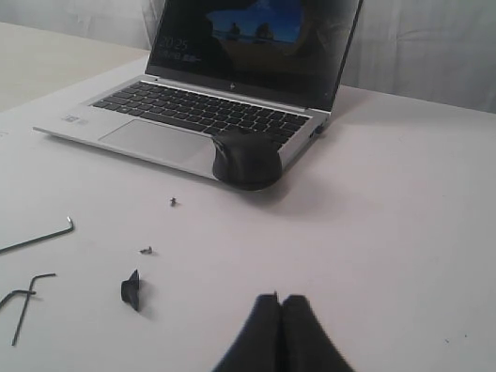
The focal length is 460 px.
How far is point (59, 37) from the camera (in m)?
0.905
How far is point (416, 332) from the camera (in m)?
0.326
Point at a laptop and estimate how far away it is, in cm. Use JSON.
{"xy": [230, 85], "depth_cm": 64.7}
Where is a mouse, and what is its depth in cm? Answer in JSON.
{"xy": [246, 160], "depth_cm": 44.1}
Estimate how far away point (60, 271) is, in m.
0.364
